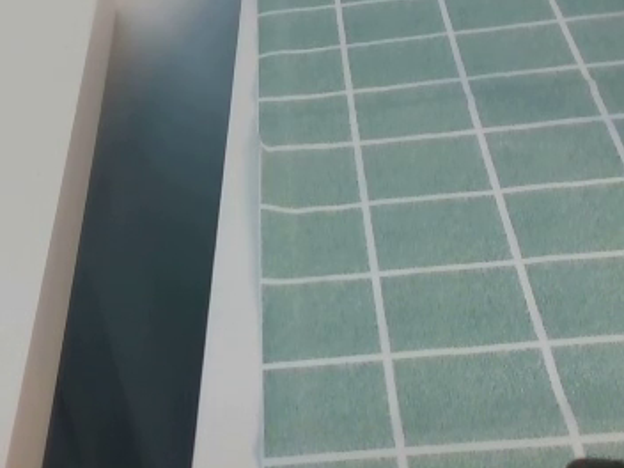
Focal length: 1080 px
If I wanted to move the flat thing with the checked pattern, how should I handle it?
Gently, by its edge

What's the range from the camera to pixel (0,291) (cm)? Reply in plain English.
Close to 39.1 centimetres.

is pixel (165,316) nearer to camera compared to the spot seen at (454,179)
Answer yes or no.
No.

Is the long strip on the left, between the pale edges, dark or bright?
Mostly dark

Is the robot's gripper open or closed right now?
Can't tell from this view

